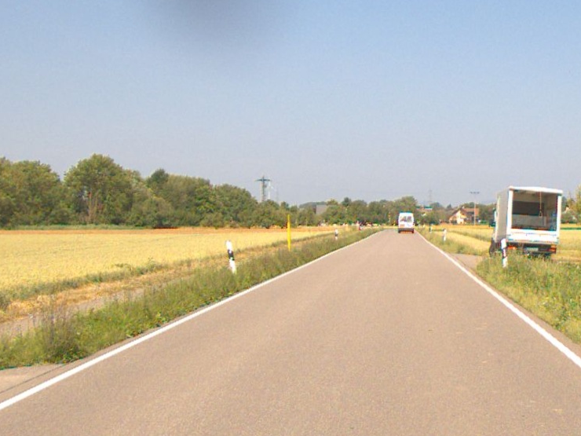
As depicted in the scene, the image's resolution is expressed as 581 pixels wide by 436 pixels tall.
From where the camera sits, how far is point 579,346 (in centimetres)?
1511

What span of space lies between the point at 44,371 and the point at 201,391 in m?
2.96

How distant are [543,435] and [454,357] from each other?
4.82 m

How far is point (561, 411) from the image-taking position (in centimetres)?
983

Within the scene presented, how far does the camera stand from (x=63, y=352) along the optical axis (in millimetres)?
14895

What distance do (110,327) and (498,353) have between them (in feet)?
18.7

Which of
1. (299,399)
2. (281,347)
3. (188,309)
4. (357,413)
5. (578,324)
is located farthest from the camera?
(188,309)

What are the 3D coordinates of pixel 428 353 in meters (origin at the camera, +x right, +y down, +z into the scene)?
(1.54, 1.44, 14.16)

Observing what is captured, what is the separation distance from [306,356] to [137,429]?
461cm

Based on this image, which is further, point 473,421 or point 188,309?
point 188,309

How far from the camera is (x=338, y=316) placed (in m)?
19.6

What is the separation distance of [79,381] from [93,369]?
916 millimetres

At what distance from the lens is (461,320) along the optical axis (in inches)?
736

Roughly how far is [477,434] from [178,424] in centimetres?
233

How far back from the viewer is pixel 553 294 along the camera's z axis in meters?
22.0

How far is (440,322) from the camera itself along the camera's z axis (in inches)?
731

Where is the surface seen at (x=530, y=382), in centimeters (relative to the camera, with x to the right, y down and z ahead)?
(221, 145, 1157)

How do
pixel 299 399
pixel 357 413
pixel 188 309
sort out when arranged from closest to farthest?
pixel 357 413 < pixel 299 399 < pixel 188 309

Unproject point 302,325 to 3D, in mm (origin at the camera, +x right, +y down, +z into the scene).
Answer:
(178, 1466, 18189)

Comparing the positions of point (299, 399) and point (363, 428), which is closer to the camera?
point (363, 428)

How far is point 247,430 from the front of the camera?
924 cm

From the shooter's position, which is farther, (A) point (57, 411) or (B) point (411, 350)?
(B) point (411, 350)

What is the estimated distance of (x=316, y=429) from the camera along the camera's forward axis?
9.13 m
